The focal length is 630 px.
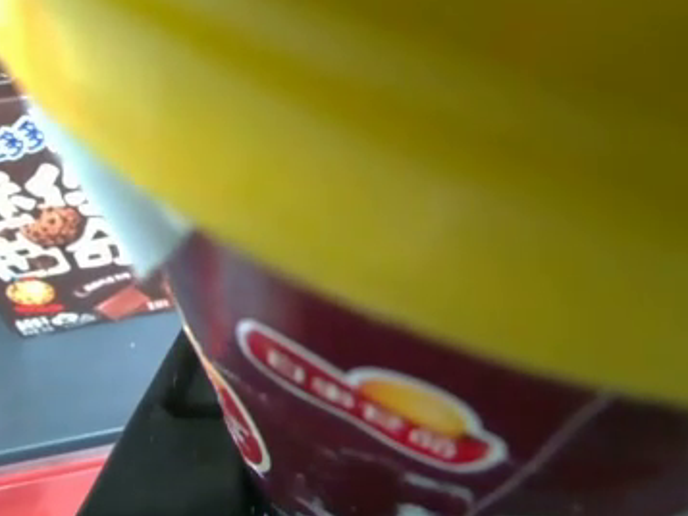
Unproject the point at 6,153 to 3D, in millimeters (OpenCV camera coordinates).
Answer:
(-127, -40, 241)

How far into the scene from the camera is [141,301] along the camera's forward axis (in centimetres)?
33.4

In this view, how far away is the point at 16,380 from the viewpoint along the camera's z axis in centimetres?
32.3

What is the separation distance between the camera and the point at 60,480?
11.86 inches

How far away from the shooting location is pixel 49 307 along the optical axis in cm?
31.8

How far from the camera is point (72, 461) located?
30.2cm

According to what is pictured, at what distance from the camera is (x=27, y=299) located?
0.311 meters

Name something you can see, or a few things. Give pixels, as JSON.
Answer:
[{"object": "held chip can", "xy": [467, 428]}]

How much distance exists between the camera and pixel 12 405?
0.315 meters

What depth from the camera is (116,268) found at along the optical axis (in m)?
0.307

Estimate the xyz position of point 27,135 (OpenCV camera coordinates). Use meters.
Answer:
(-0.117, -0.045, 0.238)
